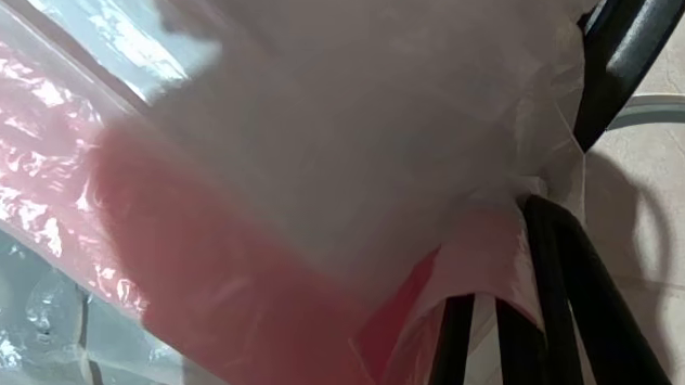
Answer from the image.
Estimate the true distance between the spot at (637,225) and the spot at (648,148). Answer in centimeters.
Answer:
Close to 4.6 cm.
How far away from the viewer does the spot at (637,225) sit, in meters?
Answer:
0.382 m.
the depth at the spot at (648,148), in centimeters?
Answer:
Looks like 36.9 cm.
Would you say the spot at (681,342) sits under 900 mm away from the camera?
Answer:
Yes
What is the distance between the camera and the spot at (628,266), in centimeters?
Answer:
38.9 cm.
